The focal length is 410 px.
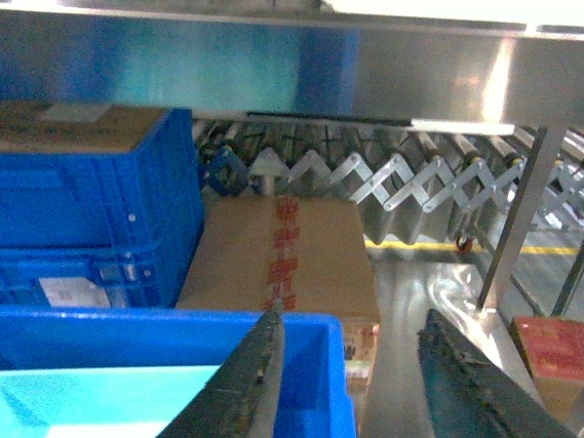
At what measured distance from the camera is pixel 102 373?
1.647 ft

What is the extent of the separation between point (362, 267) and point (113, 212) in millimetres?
483

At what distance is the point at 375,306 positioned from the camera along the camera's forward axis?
749mm

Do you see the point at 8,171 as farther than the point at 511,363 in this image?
No

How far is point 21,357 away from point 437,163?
3.134 ft

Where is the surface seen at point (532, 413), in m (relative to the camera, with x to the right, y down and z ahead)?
(0.039, 0.032, 0.064)

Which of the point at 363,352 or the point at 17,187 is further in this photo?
the point at 363,352

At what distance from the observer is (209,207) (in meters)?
1.05

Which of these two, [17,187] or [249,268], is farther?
[249,268]

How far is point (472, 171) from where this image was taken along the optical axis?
3.512 feet

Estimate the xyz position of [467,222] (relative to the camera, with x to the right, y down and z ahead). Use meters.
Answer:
(0.777, 0.014, 1.772)

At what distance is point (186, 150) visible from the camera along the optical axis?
2.883 feet

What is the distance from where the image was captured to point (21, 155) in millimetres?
577

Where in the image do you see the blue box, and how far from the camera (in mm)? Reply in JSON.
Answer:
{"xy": [81, 411], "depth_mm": 536}

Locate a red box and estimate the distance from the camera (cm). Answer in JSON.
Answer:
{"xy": [570, 345], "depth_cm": 96.7}

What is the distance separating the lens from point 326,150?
3.665 feet

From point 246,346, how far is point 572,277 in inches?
55.09

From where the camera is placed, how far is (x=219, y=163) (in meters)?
1.13

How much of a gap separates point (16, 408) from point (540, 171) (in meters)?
0.97
